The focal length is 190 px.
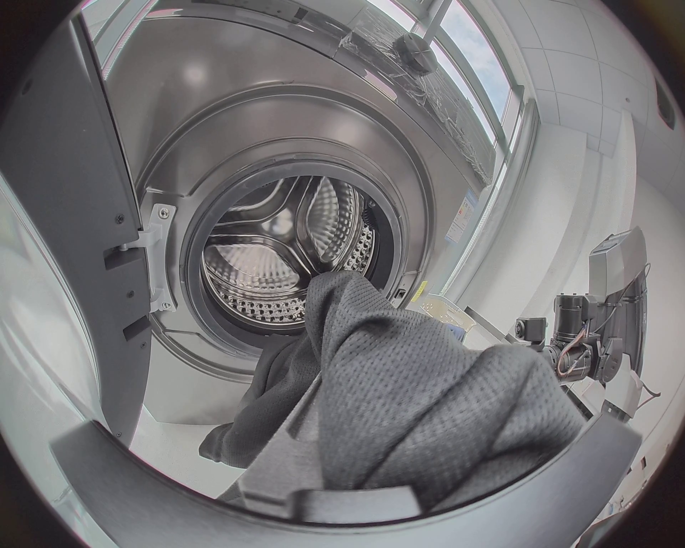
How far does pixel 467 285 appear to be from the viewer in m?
1.882

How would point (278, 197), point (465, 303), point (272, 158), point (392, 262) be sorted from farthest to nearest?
point (465, 303) > point (278, 197) > point (392, 262) > point (272, 158)

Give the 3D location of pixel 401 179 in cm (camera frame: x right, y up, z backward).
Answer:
(8.1, 12.8, -23.1)

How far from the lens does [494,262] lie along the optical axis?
172.0cm

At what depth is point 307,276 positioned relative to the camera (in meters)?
0.588

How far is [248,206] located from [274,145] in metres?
0.308

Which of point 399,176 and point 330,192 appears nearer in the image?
point 399,176

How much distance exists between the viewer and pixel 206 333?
8.39 inches

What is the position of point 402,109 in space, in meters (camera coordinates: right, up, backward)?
(0.070, 0.193, -0.167)

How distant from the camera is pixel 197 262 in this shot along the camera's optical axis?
6.58 inches

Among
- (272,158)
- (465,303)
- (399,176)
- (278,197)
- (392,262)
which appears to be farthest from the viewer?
(465,303)

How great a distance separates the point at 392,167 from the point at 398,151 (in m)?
0.023

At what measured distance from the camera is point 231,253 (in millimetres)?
456

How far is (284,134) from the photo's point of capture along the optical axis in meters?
0.149

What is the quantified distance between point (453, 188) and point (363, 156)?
183mm

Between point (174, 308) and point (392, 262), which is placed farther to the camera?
point (392, 262)

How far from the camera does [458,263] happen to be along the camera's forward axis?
1.818 m

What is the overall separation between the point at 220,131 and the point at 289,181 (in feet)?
1.042

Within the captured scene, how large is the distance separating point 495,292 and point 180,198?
8.158 feet

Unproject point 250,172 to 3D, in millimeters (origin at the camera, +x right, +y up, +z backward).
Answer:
(-86, 95, -150)

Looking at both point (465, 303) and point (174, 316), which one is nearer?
point (174, 316)

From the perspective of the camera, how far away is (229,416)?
325mm

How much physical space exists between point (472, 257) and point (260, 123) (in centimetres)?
215.5
